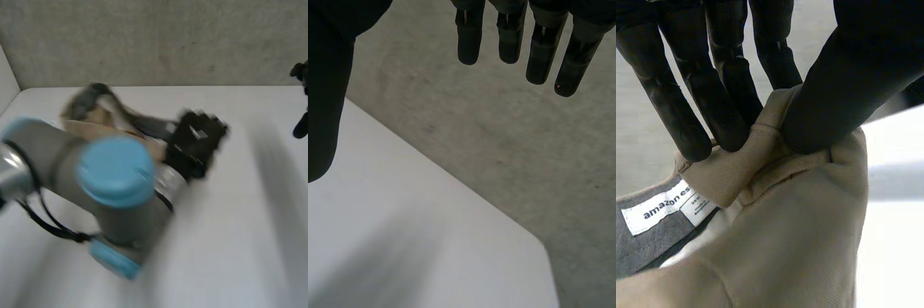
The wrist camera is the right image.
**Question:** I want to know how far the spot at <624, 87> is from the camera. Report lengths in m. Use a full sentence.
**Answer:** From where the picture was taken, the spot at <624, 87> is about 0.623 m away.

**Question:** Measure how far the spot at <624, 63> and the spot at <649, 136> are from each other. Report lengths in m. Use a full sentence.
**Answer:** The distance separating the spot at <624, 63> and the spot at <649, 136> is roughly 0.202 m.

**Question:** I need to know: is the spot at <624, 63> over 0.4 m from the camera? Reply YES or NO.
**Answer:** YES

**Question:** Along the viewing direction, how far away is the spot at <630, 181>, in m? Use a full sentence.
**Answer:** The z-distance from the camera to the spot at <630, 181> is 0.587 m.

